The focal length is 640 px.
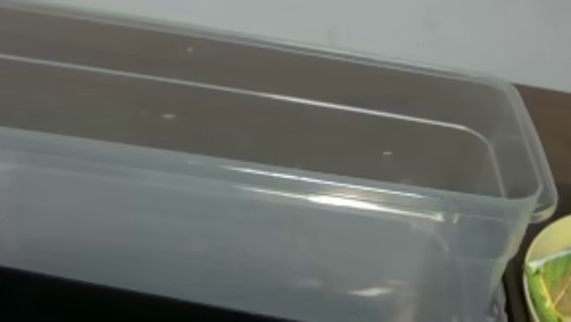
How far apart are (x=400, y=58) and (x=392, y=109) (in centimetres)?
25.2

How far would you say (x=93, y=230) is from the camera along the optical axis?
0.300 m

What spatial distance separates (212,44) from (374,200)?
17.4cm

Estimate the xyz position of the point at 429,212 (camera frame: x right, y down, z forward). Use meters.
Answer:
(0.059, 0.021, 0.254)

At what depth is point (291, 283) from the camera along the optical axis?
1.015 feet

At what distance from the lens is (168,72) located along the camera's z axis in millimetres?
401

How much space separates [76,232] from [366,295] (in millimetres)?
135

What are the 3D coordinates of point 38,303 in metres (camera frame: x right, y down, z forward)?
(-0.103, 0.060, 0.289)

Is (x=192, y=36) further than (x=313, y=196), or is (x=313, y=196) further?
(x=192, y=36)

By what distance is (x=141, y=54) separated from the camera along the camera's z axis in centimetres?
39.8

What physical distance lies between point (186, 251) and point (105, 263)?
42 mm

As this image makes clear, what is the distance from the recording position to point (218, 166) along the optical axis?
0.256 meters

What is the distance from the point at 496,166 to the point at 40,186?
0.694 feet

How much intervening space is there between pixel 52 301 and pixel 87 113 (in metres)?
0.168

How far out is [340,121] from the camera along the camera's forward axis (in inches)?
15.17

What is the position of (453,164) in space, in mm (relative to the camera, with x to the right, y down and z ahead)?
(99, 2, 368)

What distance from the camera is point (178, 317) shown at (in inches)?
10.92

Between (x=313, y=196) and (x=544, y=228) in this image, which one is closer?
(x=313, y=196)

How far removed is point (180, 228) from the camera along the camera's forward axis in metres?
0.290

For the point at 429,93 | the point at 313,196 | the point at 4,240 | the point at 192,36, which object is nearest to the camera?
the point at 313,196

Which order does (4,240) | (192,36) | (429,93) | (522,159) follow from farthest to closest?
(192,36) > (429,93) > (4,240) > (522,159)

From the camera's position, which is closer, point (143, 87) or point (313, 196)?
point (313, 196)

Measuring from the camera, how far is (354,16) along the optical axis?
1.957 ft
